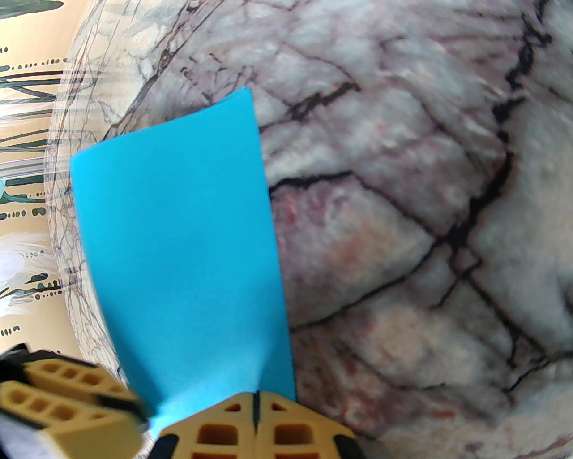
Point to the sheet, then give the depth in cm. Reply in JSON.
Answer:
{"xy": [179, 224], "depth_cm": 8.9}

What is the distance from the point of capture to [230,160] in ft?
0.262

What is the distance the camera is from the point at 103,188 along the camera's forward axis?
0.319 ft

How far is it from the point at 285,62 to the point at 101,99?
0.162 m

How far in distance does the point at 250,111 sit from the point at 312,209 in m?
0.031

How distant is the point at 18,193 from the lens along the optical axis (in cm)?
57.2

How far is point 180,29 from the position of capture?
9.4 cm

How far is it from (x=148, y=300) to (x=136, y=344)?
0.83 inches

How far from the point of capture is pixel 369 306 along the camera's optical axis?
61mm

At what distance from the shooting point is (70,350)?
0.594 meters

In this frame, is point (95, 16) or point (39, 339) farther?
point (39, 339)

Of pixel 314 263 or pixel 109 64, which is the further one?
pixel 109 64

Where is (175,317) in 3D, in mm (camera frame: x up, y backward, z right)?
(-28, -95, -28)

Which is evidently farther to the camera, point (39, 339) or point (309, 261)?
point (39, 339)

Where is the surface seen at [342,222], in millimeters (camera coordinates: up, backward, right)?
(2, -63, 18)

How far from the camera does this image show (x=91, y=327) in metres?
0.325

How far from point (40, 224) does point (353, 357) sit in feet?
2.621

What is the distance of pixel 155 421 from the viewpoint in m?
0.105
